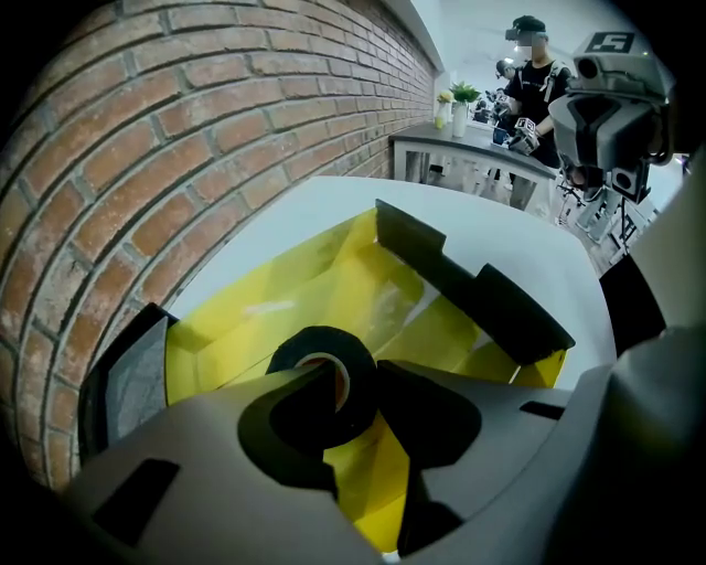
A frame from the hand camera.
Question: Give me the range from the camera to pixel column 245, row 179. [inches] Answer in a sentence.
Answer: Pixel column 245, row 179 has a depth from the camera of 9.3 inches.

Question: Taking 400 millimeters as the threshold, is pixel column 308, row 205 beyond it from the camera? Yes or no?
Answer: No

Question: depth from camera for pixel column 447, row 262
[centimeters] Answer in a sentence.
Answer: The camera is separated from pixel column 447, row 262 by 11.9 centimeters.

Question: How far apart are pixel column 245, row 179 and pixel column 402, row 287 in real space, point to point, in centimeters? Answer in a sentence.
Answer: Measured point to point, pixel column 245, row 179 and pixel column 402, row 287 are 31.3 centimeters apart.

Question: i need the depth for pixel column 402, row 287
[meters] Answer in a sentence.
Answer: The camera sees pixel column 402, row 287 at a depth of 0.149 meters.

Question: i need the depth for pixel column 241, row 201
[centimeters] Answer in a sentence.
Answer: The estimated depth of pixel column 241, row 201 from the camera is 24.6 centimeters.

